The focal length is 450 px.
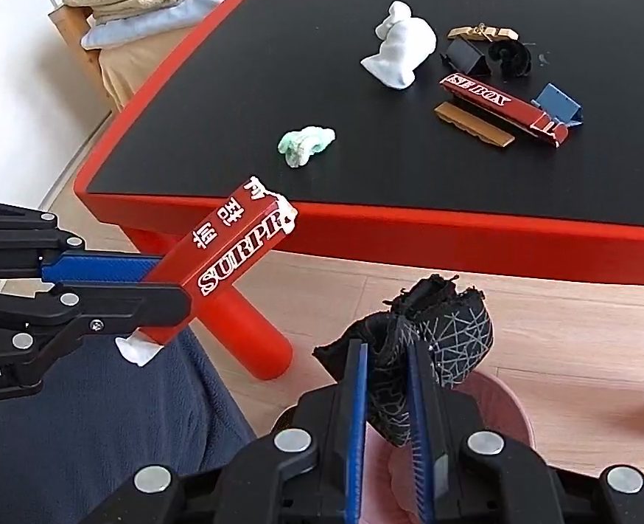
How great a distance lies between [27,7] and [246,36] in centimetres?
128.2

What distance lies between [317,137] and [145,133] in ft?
0.693

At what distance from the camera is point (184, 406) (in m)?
0.307

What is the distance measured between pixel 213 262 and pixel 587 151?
217 millimetres

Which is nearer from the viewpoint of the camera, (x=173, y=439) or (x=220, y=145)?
(x=173, y=439)

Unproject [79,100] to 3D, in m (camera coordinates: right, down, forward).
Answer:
(-0.914, -0.573, 1.434)

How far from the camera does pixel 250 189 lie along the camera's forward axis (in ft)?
0.590

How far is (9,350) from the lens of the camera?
10.9 cm

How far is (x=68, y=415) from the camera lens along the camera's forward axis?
23.5 cm

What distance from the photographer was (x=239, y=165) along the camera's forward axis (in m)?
0.325

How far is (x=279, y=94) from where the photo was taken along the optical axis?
0.364 meters

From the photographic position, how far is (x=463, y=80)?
0.277 meters

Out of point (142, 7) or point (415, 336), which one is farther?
point (142, 7)

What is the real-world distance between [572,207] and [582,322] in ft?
1.650

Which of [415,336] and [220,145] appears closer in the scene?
[415,336]

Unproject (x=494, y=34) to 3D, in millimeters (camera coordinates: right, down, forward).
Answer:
(136, -185, 315)

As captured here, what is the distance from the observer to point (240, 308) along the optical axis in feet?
2.082

